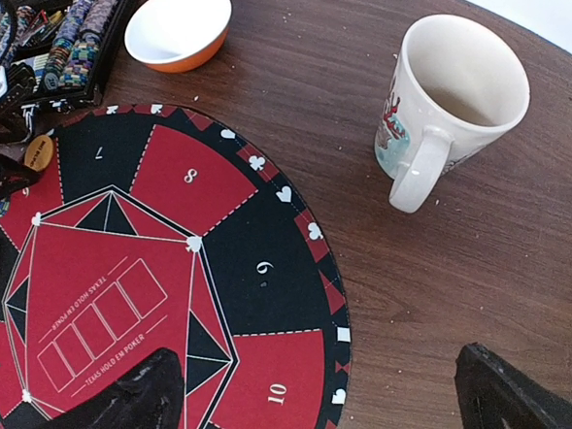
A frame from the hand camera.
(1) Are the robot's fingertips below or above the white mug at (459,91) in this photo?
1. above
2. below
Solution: 2
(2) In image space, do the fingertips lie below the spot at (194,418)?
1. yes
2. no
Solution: 2
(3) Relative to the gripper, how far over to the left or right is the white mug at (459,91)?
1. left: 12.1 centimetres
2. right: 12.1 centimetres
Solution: 2
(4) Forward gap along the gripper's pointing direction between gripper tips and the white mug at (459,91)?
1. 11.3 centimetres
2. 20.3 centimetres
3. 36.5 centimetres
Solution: 2
